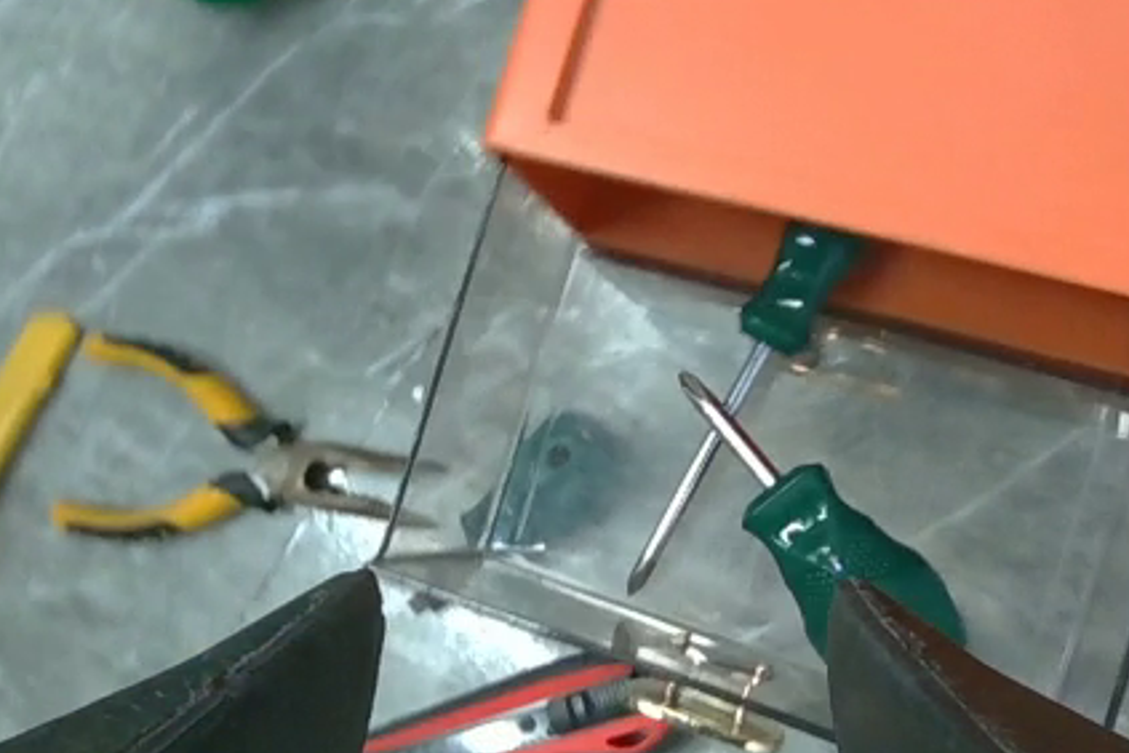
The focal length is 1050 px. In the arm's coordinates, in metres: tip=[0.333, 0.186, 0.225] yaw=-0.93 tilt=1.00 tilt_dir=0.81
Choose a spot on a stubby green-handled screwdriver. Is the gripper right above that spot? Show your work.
Stubby green-handled screwdriver: pixel (823, 546)
Where the gripper would land: (779, 587)
Error right in the image ≈ 0.023 m
Error up in the image ≈ 0.011 m
Image right, in the arm's axes = (cos(yaw), sin(yaw)) = (cos(-0.93), sin(-0.93)) = (0.598, -0.802)
Image up, in the arm's axes = (-sin(yaw), cos(yaw)) = (0.802, 0.598)
Move = error right × image right + error up × image up = 0.023 × (0.598, -0.802) + 0.011 × (0.802, 0.598) = (0.023, -0.012) m
Goal = tip + move = (0.333, 0.186) + (0.023, -0.012) = (0.356, 0.174) m
Distance to move = √(0.023² + (-0.012)²) = 0.026 m
Lined up (within 0.02 m)? 0.026 ≥ 0.02, so no
